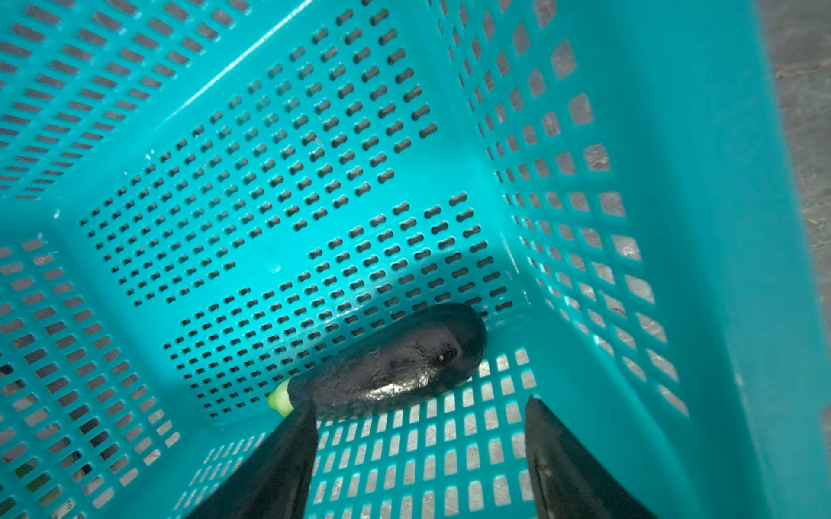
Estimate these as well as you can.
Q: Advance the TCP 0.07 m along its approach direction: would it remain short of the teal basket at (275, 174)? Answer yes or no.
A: Yes
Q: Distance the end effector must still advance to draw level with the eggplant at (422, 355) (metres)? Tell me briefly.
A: 0.044 m from the fingertips.
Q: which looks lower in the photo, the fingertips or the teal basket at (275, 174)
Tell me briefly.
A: In the photo, the fingertips appear lower than the teal basket at (275, 174).
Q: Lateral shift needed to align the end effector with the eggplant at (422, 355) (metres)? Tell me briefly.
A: Around 0.003 m right.
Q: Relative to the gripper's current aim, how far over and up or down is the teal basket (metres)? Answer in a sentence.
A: Jog 0.082 m left and 0.048 m up.
